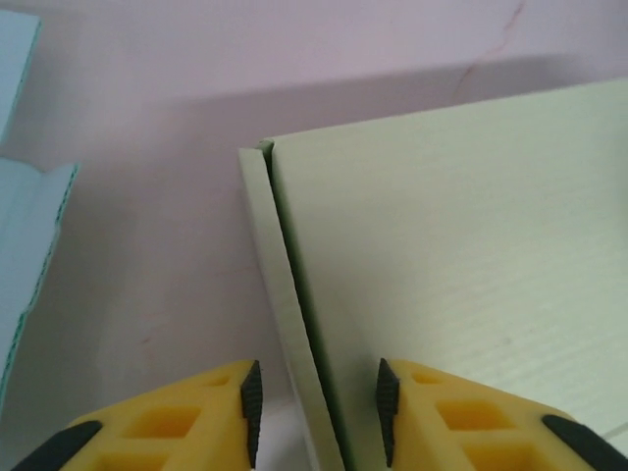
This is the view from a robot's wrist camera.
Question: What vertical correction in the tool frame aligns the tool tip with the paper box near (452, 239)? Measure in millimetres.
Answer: up 21 millimetres

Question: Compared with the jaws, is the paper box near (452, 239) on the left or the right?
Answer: right

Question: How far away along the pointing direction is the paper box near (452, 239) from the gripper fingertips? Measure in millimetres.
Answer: 34 millimetres

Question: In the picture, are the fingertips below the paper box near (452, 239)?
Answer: yes

